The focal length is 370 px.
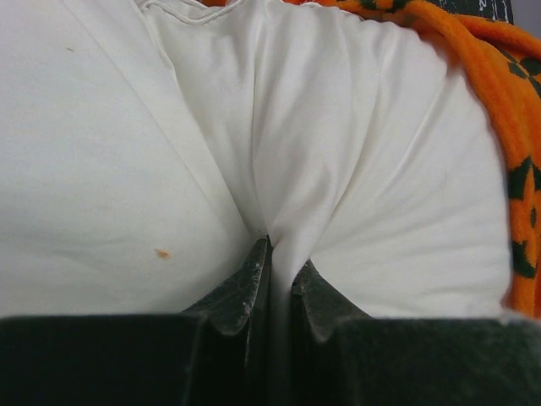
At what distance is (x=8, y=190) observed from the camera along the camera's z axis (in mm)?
133

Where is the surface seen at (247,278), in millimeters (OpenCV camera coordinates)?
(-6, 22, 104)

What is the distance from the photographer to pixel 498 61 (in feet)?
0.67

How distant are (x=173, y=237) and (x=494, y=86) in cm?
18.8

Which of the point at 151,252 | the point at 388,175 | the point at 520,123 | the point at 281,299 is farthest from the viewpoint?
the point at 520,123

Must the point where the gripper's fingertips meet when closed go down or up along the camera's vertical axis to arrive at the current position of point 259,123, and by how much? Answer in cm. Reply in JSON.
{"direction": "up", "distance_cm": 5.4}

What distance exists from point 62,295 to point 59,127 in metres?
0.06

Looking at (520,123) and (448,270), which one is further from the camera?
(520,123)

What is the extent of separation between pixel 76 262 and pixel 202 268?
0.05 meters

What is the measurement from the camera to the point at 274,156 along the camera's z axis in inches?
6.04

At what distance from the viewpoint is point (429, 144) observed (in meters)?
0.18

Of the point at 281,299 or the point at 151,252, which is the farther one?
the point at 151,252

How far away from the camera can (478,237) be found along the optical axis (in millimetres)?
186

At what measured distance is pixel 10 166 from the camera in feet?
0.45

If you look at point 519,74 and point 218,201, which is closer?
point 218,201

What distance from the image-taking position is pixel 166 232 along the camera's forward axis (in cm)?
14.9

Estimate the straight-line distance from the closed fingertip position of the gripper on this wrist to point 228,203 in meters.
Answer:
0.03

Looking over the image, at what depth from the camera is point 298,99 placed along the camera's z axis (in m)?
0.16

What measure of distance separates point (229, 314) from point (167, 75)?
0.12 m

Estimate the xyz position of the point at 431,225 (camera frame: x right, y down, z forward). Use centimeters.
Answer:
(7.9, 1.1, 17.5)

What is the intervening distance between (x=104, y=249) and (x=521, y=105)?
0.751 feet

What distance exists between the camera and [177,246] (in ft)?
0.49

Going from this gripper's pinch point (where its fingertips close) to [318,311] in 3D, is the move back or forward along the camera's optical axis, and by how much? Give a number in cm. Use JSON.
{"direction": "back", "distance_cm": 6.9}

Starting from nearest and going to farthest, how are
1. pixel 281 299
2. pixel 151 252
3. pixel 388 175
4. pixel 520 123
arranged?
pixel 281 299
pixel 151 252
pixel 388 175
pixel 520 123

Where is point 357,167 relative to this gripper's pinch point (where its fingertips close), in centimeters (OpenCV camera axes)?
(3.6, -3.5, 1.5)

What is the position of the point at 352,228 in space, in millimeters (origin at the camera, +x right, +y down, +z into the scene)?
(36, 11, 159)

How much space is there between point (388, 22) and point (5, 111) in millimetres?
190
